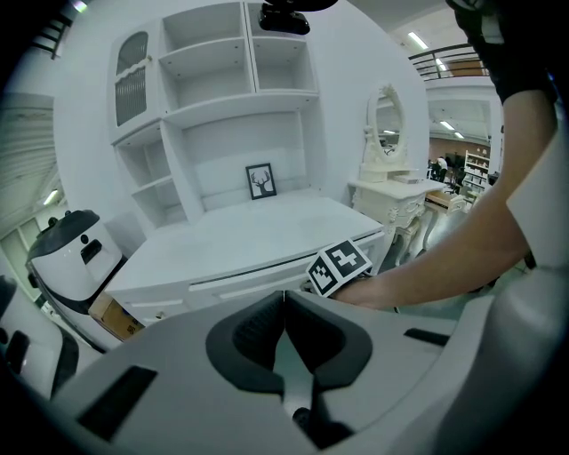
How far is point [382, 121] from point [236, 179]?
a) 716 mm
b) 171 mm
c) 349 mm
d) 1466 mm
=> d)
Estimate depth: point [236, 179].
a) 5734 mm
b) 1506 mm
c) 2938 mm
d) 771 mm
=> d)
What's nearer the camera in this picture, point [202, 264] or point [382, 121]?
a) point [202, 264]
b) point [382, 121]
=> a)
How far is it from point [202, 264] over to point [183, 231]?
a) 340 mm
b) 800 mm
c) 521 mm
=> a)
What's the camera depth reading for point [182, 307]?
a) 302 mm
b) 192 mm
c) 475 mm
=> a)
